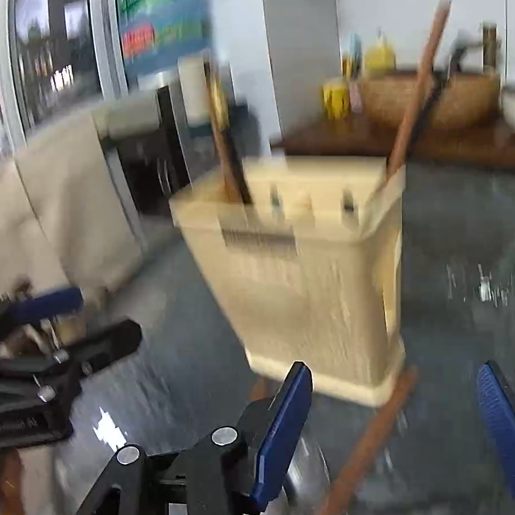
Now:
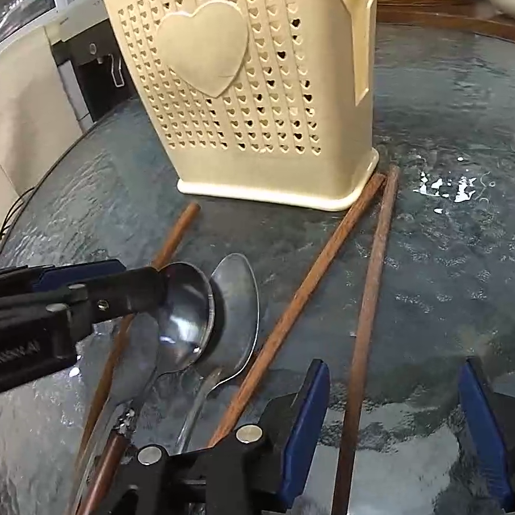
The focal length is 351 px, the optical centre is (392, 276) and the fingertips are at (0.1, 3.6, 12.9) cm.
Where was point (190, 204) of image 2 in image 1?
[257, 382]
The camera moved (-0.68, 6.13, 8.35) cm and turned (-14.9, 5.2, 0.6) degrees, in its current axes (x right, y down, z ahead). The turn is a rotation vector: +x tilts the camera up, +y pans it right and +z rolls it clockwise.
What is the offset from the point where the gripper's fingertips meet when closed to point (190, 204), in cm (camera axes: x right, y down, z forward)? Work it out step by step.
Same point in image 1: (257, 382)
Lens distortion: too large to triangulate
Depth ≈ 19.3 cm
Right of the camera ≈ -12.9 cm
Down from the camera ≈ -4.6 cm
From the fingertips = (right, down, depth) - fingertips = (-12.9, -4.6, 19.3) - (0.1, 3.6, 12.9) = (-13.0, -8.2, 6.4) cm
Between the fingers? no
